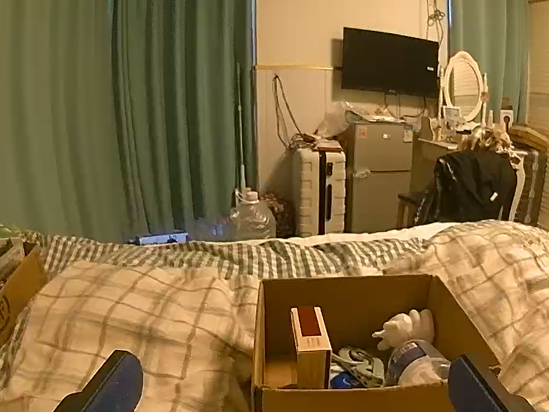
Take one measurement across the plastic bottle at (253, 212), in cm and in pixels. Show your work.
True size ~ 22.4 cm
Edge pixels: (230, 214), (271, 212)
Size in the image = sqrt((271 - 230)**2 + (214 - 212)**2) = 41 px
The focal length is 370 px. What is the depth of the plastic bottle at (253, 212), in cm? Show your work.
Distance from the camera = focal length * true size / size in the image = 370 * 22.4 / 41 = 202.1 cm
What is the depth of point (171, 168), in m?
2.40
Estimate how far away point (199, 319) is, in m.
0.45
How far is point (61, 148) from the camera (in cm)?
133.0
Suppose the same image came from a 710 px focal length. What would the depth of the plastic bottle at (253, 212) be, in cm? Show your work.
Distance from the camera = focal length * true size / size in the image = 710 * 22.4 / 41 = 387.9 cm
